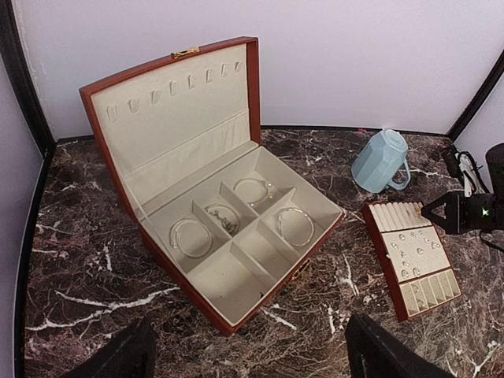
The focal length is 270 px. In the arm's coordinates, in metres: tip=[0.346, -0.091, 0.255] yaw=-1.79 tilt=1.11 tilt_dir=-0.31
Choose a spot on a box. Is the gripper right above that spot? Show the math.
Box: pixel (231, 222)
Where the gripper would land: (213, 362)
Error right in the image ≈ 0.017 m
Error up in the image ≈ 0.199 m
Image right, in the arm's axes = (cos(yaw), sin(yaw)) = (cos(-1.79), sin(-1.79)) = (-0.217, -0.976)
Image up, in the arm's axes = (-sin(yaw), cos(yaw)) = (0.976, -0.217)
Move = error right · image right + error up · image up = 0.017 · (-0.217, -0.976) + 0.199 · (0.976, -0.217) = (0.191, -0.060) m
New position = tip + move = (0.346, -0.091) + (0.191, -0.060) = (0.537, -0.151) m
Distance to move = √(0.191² + (-0.060)²) = 0.200 m
Lined up (within 0.02 m)? 0.200 ≥ 0.02, so no
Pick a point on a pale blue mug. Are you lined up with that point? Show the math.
Pale blue mug: pixel (379, 161)
Where the gripper would land: (213, 362)
Error right in the image ≈ 0.268 m
Error up in the image ≈ 0.302 m
Image right, in the arm's axes = (cos(yaw), sin(yaw)) = (cos(-1.79), sin(-1.79)) = (-0.217, -0.976)
Image up, in the arm's axes = (-sin(yaw), cos(yaw)) = (0.976, -0.217)
Move = error right · image right + error up · image up = 0.268 · (-0.217, -0.976) + 0.302 · (0.976, -0.217) = (0.237, -0.327) m
New position = tip + move = (0.346, -0.091) + (0.237, -0.327) = (0.583, -0.418) m
Distance to move = √(0.237² + (-0.327)²) = 0.404 m
Lined up (within 0.02 m)? 0.404 ≥ 0.02, so no
